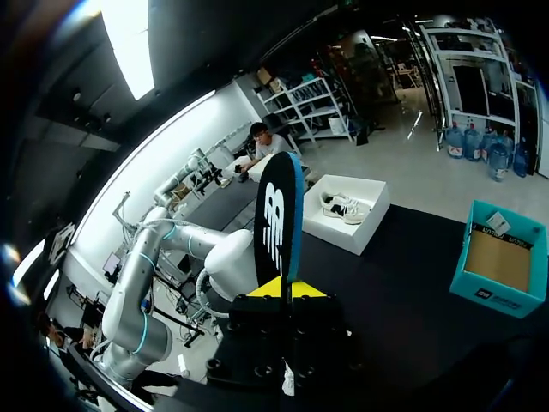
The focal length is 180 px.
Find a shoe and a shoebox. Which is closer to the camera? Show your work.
Shoe: at (341, 206), depth ≈ 82.3 cm
Shoebox: at (352, 238), depth ≈ 60.4 cm
Comparison: 60.4 < 82.3
Closer to the camera: shoebox
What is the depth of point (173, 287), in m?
1.682
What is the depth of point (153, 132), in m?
3.119
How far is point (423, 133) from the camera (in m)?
2.317
